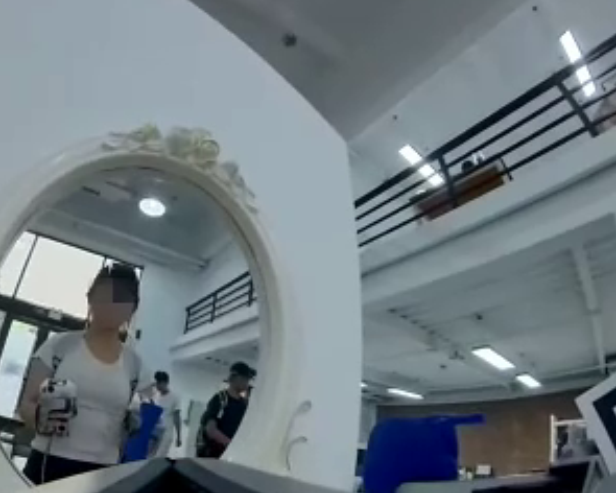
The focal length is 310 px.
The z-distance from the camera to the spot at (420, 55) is 366 cm.
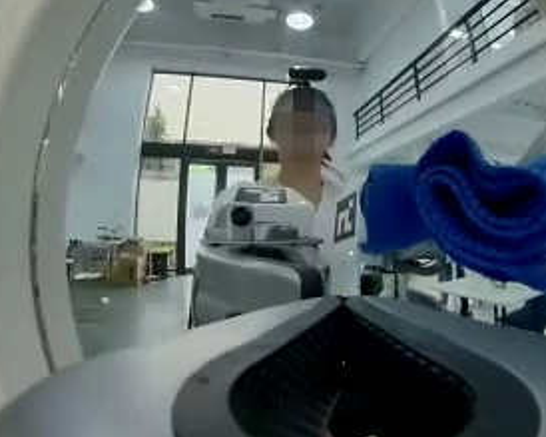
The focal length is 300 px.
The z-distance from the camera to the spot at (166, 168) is 619 cm.
